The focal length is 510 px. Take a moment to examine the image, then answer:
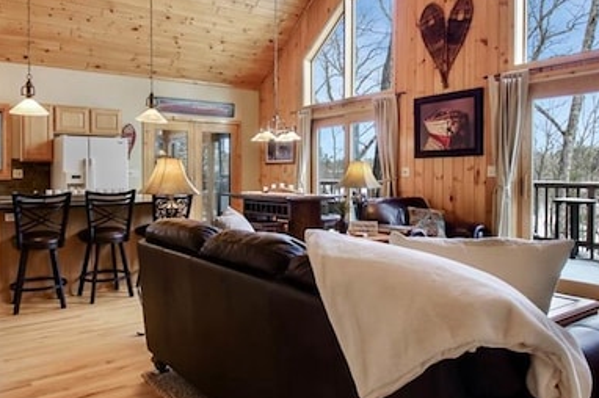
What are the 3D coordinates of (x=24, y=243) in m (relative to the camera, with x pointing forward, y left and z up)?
(4.16, 2.32, -0.37)

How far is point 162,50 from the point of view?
746cm

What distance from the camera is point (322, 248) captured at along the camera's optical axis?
5.33 feet

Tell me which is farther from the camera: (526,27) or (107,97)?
(107,97)

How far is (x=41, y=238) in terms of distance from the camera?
4189 mm

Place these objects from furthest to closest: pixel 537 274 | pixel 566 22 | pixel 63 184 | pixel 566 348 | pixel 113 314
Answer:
pixel 63 184 > pixel 566 22 > pixel 113 314 > pixel 537 274 > pixel 566 348

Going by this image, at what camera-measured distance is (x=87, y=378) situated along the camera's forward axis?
2856 mm

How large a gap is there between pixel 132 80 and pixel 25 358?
5.41 meters

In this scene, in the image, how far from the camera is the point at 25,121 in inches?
257

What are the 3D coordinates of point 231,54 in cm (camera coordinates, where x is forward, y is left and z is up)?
(805, 112, 236)

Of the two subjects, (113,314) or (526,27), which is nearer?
(113,314)

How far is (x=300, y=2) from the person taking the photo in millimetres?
7666

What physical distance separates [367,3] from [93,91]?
165 inches

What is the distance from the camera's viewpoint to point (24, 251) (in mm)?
4220

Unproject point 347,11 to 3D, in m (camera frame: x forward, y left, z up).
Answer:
(7.33, -0.69, 2.75)

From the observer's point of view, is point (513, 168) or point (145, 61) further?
point (145, 61)

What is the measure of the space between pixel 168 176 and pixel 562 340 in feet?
8.92

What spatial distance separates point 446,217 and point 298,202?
168 cm

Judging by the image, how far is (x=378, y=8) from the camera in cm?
695

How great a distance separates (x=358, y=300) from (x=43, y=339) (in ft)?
9.55

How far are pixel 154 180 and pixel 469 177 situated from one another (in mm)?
3612

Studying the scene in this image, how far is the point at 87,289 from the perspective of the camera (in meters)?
4.85

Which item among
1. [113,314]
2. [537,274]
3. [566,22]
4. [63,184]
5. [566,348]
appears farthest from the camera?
[63,184]
